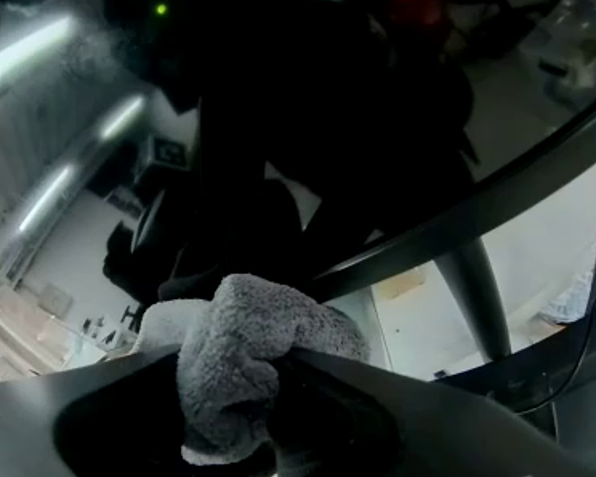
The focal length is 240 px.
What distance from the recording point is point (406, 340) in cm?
50.5

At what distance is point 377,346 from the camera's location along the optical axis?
534mm

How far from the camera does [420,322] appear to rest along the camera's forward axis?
1.671 feet

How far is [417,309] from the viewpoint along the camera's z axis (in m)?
0.532
